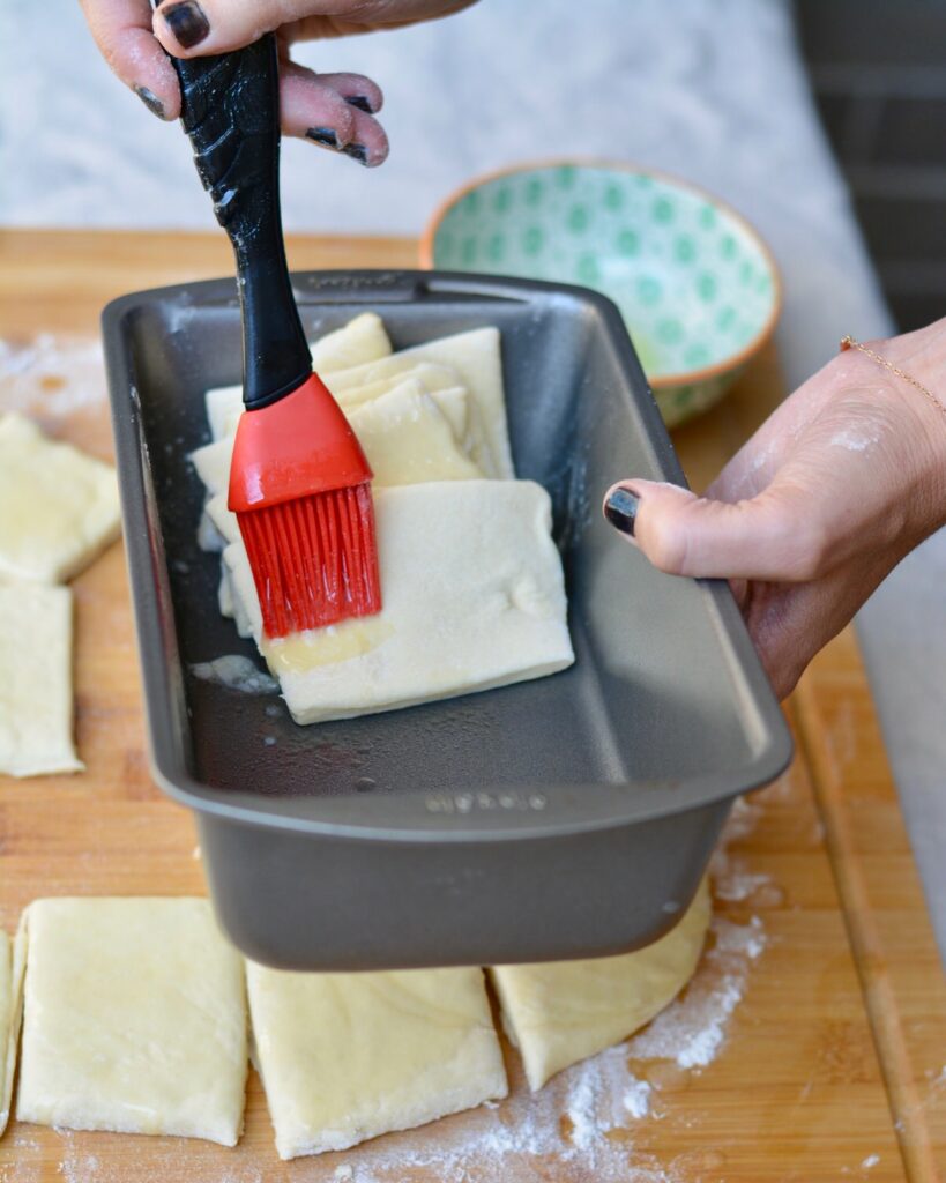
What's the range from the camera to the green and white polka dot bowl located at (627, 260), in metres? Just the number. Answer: 0.711
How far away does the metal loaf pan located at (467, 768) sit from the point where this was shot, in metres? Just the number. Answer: 0.499
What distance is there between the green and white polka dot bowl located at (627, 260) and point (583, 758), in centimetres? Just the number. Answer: 26.5
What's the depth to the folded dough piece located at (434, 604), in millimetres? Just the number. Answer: 501
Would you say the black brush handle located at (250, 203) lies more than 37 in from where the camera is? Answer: No.
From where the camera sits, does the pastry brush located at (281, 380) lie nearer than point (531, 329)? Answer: Yes.
